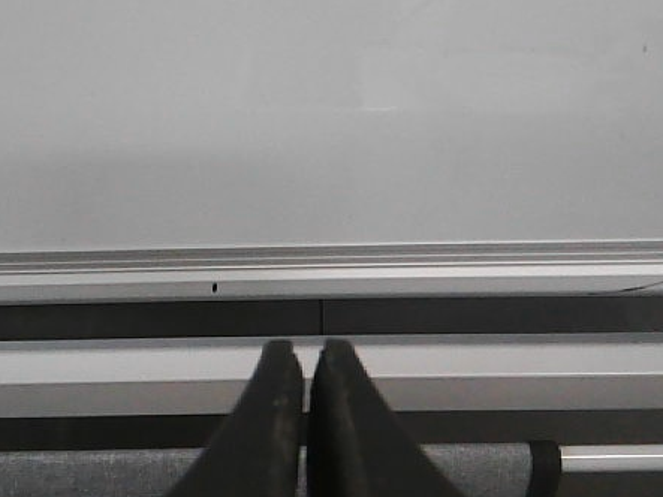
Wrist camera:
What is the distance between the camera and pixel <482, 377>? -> Approximately 29.4 cm
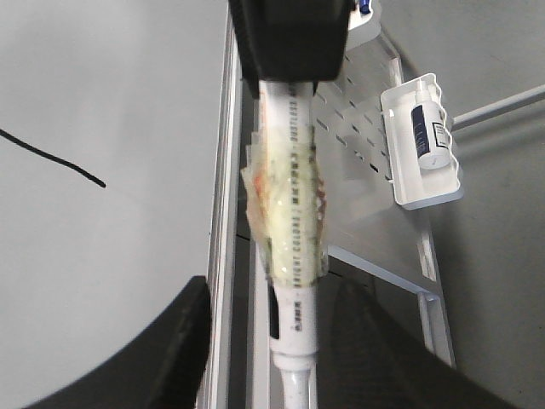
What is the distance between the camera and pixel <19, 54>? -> Approximately 26.7 cm
